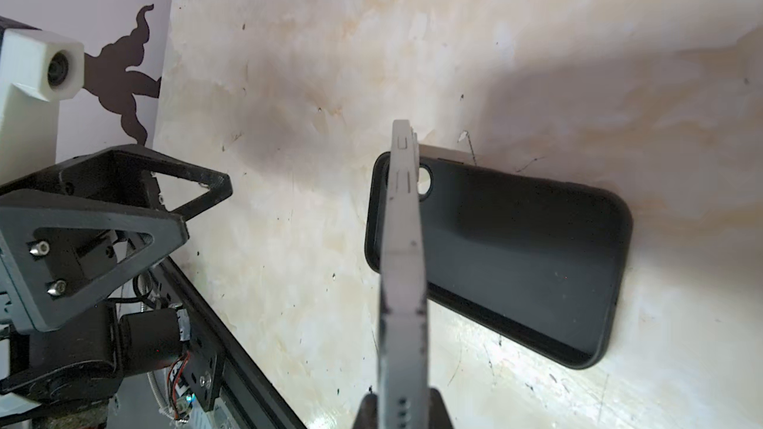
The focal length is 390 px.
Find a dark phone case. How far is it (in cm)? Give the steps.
Pixel: (525, 240)
Opposite edges: (498, 332), (529, 178)
Span in pixels = sqrt((529 - 498)**2 + (332 - 178)**2) = 157 px
Real span ~ 7.4 cm
Depth = focal length * real span / span in pixels = 390 * 7.4 / 157 = 18.4 cm
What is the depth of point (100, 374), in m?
0.371
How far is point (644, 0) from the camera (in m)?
0.165
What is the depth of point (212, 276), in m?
0.444
